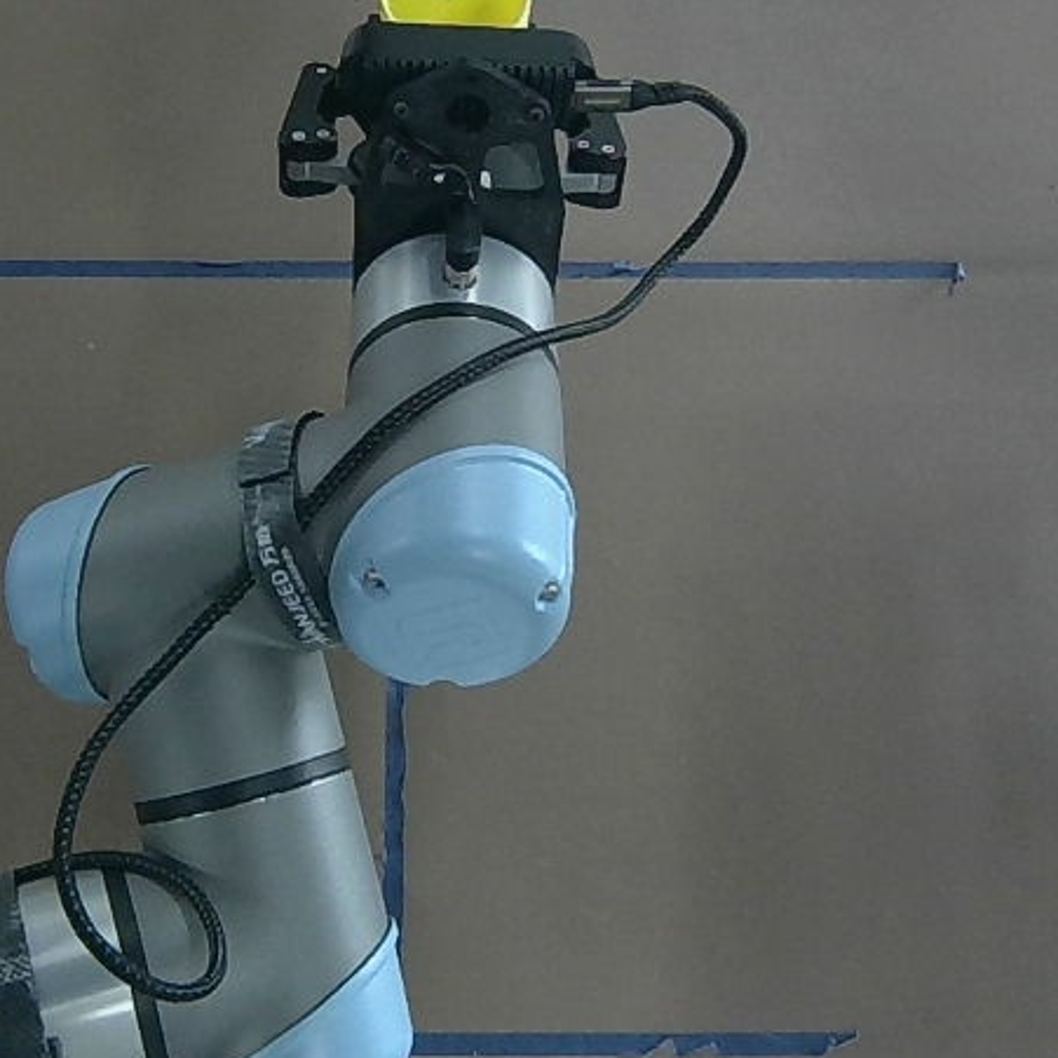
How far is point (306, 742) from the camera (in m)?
0.545
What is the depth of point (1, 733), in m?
0.807
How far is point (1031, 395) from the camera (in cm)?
87.5
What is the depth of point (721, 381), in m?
0.879
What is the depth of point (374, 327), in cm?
56.7
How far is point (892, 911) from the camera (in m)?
0.782
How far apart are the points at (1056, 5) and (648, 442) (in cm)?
37.5
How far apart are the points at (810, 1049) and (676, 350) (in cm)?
35.8
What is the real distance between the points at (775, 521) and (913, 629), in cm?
8.7
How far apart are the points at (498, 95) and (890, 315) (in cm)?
40.9
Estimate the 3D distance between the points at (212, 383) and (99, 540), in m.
0.334
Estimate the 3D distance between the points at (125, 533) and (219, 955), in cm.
14.0
